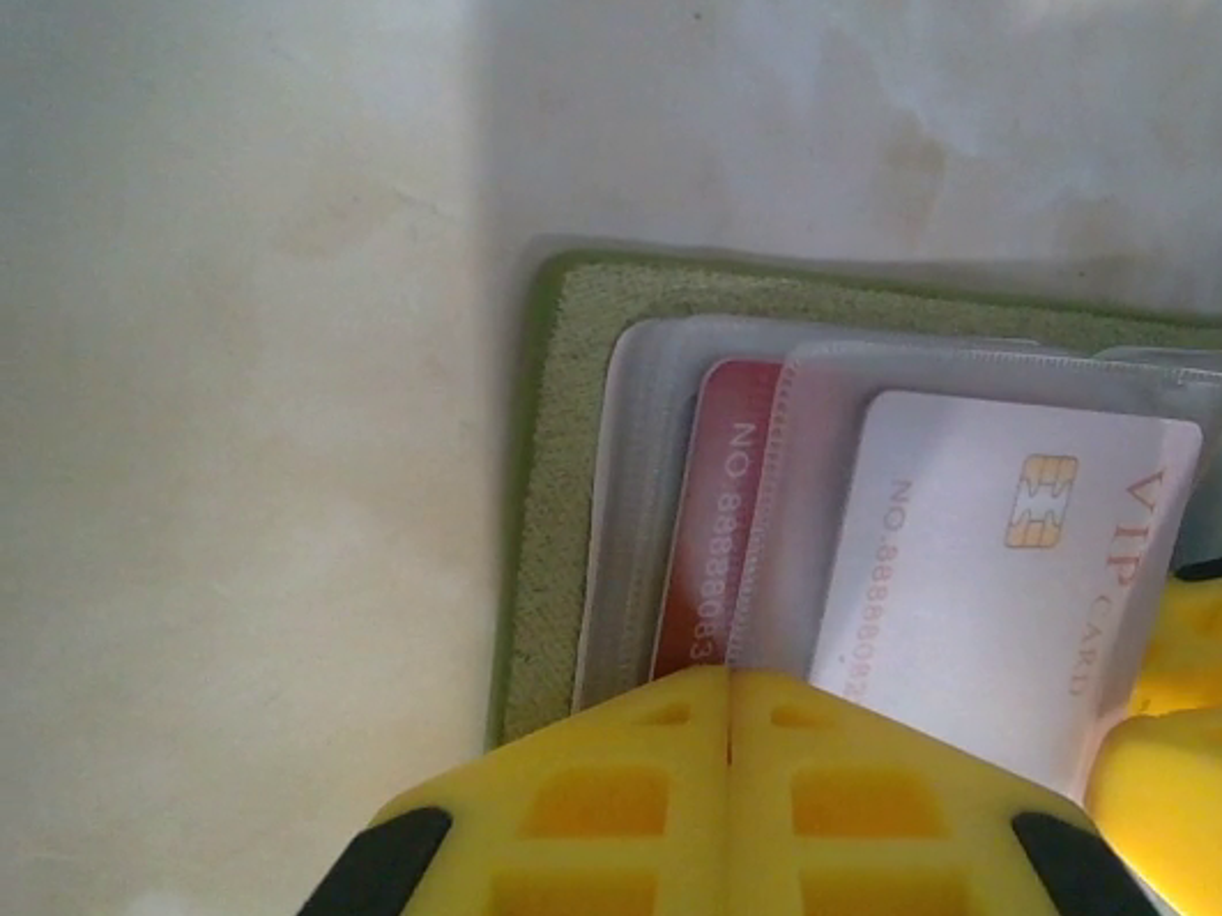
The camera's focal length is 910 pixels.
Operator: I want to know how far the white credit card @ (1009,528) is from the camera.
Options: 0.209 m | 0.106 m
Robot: 0.106 m
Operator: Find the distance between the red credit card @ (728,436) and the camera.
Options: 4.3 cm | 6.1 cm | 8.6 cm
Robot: 8.6 cm
